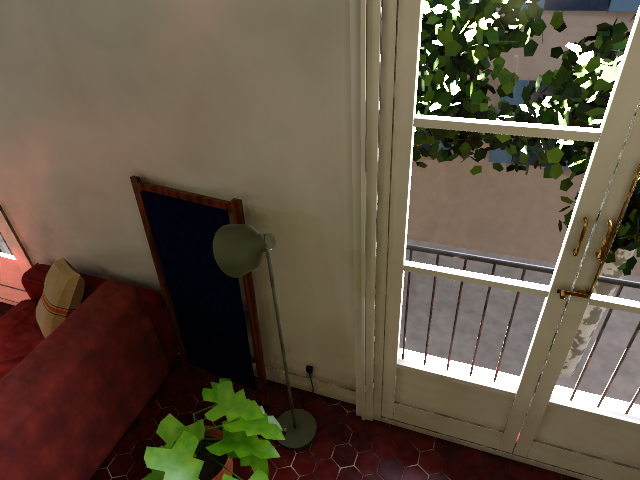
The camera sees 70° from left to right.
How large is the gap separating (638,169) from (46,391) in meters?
2.16

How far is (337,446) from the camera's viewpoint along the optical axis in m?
2.27

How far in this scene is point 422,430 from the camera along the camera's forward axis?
7.498 feet

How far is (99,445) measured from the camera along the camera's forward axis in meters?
2.12

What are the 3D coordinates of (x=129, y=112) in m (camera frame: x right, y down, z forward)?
(-0.767, -0.513, 1.843)

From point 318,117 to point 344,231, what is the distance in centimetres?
46.9

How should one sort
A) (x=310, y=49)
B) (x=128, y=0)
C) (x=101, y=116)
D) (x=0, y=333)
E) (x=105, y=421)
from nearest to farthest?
(x=310, y=49), (x=128, y=0), (x=101, y=116), (x=105, y=421), (x=0, y=333)

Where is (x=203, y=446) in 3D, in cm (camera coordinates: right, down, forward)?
(-53.5, 94.8, 210.2)

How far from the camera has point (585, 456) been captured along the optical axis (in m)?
1.98

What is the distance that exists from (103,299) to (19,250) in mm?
1039

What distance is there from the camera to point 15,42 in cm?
184.0

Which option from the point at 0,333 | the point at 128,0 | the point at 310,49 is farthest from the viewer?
the point at 0,333

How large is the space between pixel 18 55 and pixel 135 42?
61.7cm

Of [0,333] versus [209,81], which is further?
[0,333]

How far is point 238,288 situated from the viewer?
205.4 centimetres

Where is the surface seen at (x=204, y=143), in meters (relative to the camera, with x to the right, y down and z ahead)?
(-0.454, -0.380, 1.801)

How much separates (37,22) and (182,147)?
2.295 feet

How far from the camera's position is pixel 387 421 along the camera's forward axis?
2346 mm

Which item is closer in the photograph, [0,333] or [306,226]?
[306,226]

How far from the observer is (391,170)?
5.015 ft

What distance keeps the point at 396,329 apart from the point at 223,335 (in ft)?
2.93

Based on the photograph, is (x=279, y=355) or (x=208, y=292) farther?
(x=279, y=355)

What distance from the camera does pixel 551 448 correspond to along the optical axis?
2.03m
